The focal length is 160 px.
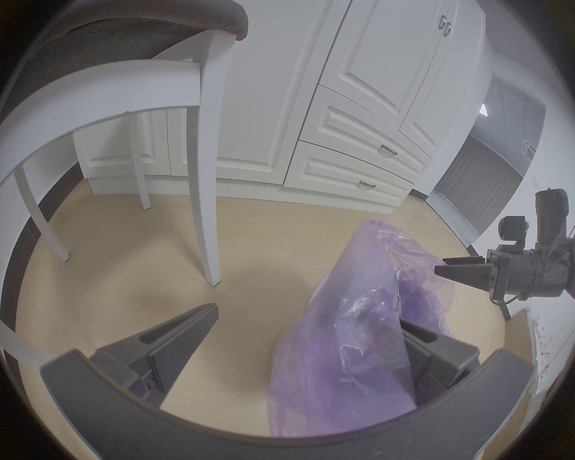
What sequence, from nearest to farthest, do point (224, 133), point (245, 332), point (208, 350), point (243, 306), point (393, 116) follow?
point (208, 350), point (245, 332), point (243, 306), point (224, 133), point (393, 116)

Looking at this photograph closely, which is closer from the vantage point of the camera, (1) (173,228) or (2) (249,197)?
(1) (173,228)

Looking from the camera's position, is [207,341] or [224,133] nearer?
[207,341]

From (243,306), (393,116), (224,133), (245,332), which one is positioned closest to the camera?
(245,332)

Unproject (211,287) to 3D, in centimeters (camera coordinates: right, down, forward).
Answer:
(-17.7, 13.4, 32.9)

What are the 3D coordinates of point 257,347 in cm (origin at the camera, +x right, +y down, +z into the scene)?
(-6.1, 24.1, 26.9)

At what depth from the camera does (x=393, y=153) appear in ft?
1.800

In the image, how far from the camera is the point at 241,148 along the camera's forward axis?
44.1 centimetres

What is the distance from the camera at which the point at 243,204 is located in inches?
22.78

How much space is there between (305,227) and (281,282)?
254 mm

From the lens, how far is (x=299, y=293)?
1.277ft

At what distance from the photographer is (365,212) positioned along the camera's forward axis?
840 mm

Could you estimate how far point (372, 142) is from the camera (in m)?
0.506

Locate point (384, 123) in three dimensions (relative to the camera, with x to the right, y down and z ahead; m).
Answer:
(0.368, -0.403, 0.452)

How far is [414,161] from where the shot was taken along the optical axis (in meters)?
0.617

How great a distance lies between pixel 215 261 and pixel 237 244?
0.165 meters

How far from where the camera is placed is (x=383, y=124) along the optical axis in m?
0.454

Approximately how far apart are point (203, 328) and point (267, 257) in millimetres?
367

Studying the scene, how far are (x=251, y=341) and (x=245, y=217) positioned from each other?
0.380m

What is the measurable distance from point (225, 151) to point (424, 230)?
1476mm

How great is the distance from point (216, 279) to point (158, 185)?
426mm

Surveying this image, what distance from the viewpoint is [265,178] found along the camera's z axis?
1.781 feet

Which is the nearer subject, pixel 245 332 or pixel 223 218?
pixel 245 332
